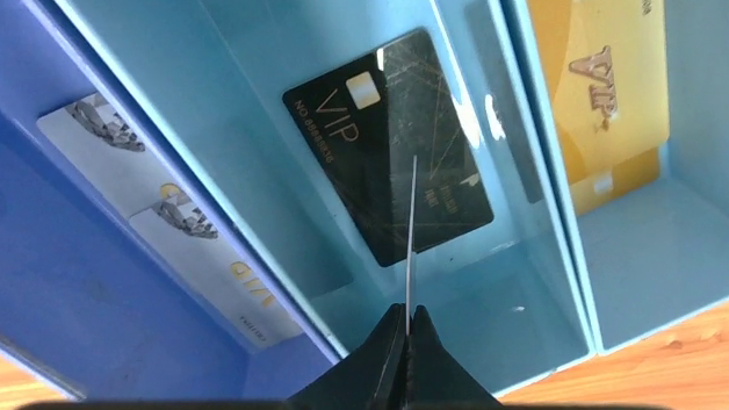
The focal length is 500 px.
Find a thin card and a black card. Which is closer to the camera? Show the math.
Thin card: at (411, 241), depth ≈ 21.1 cm
Black card: at (388, 148), depth ≈ 18.7 cm
Comparison: 18.7 < 21.1
Answer: black card
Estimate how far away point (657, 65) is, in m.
0.187
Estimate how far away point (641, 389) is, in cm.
32.8
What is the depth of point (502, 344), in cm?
19.0
